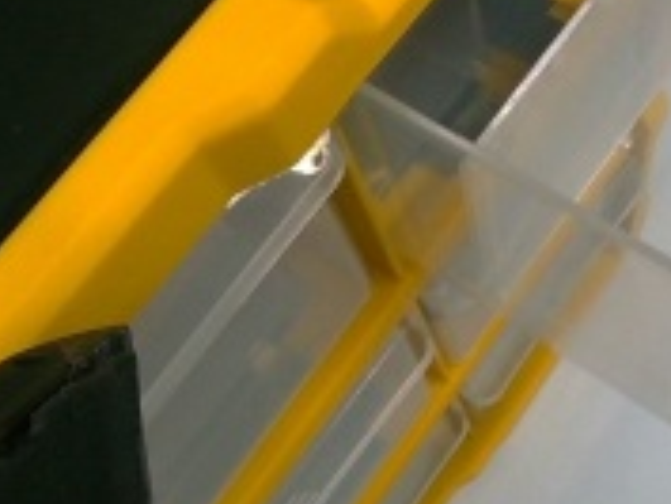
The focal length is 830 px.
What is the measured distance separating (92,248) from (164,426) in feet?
0.195

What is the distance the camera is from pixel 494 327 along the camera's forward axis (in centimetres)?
29.4

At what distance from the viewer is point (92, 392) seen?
0.264ft

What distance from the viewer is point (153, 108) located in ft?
0.372

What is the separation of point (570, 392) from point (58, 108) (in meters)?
0.326

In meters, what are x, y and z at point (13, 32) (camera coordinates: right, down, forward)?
(-0.043, -0.030, 0.124)

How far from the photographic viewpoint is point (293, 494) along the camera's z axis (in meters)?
0.205

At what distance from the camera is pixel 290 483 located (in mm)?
202

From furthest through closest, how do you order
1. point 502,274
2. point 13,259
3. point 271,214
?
point 502,274 → point 271,214 → point 13,259

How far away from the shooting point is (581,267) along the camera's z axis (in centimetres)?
13.0

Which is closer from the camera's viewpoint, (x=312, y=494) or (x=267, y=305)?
(x=267, y=305)

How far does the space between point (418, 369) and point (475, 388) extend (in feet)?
0.286

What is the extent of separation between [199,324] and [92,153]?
0.100ft

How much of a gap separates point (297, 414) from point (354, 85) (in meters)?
0.101

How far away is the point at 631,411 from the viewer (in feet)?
1.251

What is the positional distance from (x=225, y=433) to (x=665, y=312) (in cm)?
9.9

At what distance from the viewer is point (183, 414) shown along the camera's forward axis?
0.161 metres

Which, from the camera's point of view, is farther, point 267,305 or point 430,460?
point 430,460

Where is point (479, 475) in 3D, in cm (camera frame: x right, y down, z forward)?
(7.0, 10.8, 38.6)

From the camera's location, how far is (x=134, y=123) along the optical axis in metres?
0.113

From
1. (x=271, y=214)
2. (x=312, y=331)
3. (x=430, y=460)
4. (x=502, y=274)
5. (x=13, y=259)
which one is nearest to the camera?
(x=13, y=259)

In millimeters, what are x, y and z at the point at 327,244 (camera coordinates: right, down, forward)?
(-1, -1, 171)
